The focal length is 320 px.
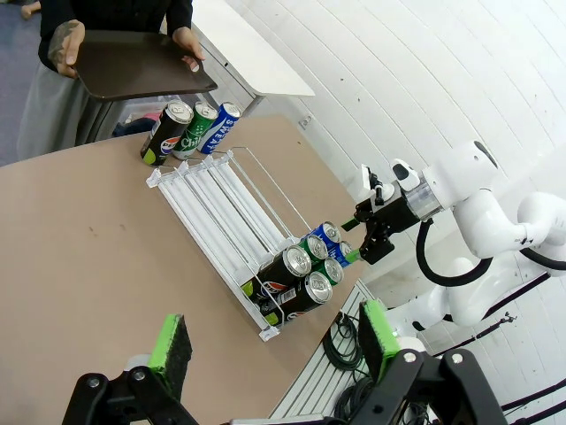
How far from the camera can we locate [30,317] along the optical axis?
322 millimetres

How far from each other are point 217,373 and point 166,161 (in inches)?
17.02

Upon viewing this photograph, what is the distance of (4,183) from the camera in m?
0.373

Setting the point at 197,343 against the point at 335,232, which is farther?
the point at 335,232

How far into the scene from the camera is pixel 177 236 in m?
0.565

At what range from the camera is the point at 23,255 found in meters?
0.353

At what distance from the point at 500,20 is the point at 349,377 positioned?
6.536ft

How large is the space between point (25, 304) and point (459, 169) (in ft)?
2.317

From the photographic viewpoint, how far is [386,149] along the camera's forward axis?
1.935 meters

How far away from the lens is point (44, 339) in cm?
32.1

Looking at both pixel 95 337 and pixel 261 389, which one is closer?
pixel 95 337

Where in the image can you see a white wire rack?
[220, 207]

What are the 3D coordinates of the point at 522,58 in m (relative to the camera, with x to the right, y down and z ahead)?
(1.385, -0.904, 1.306)

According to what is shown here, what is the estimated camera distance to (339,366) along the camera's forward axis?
2.775 ft

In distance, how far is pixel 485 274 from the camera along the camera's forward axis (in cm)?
76.8

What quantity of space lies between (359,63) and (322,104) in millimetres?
378

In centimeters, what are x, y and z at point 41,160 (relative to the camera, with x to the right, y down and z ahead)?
(-41.8, -9.6, 44.1)

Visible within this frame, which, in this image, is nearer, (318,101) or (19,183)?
(19,183)
